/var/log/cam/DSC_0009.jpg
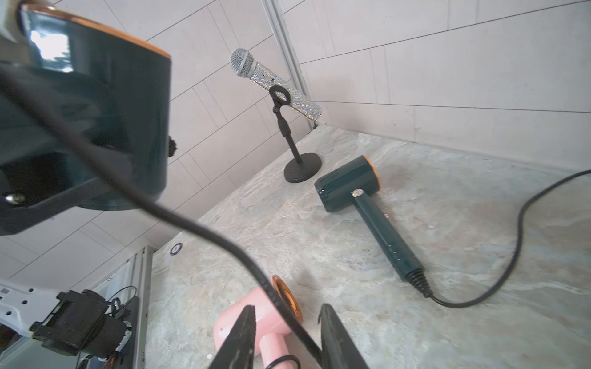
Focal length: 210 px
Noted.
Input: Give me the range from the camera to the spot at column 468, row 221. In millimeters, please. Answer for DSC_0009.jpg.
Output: approx. 312 mm
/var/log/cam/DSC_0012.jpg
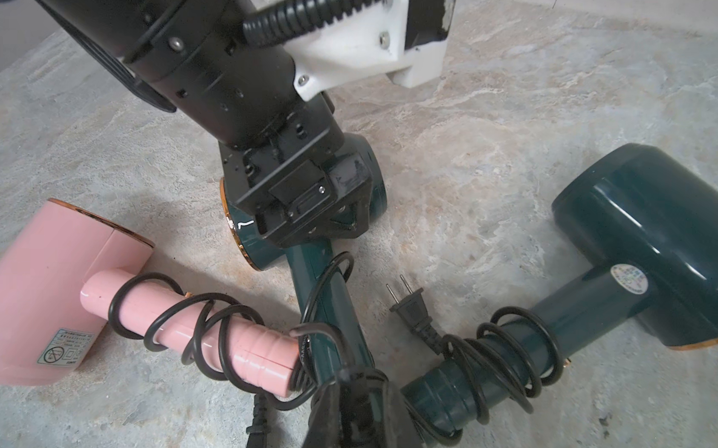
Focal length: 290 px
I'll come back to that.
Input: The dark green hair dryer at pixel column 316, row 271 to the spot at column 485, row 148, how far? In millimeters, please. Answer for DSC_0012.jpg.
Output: approx. 209 mm
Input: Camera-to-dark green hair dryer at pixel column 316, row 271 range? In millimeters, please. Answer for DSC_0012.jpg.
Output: approx. 190 mm
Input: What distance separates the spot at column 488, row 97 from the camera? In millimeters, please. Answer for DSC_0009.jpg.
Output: approx. 345 mm
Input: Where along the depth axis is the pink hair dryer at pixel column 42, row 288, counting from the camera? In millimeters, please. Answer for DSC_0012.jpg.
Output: approx. 191 mm
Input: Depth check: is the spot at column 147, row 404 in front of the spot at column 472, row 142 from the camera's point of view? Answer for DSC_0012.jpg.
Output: yes
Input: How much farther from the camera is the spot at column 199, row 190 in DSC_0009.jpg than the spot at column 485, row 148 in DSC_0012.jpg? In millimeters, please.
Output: 458 mm
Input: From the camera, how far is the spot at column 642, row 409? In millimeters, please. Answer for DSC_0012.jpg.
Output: approx. 184 mm
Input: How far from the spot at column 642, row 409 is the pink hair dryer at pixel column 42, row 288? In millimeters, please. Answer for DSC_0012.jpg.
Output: approx. 406 mm
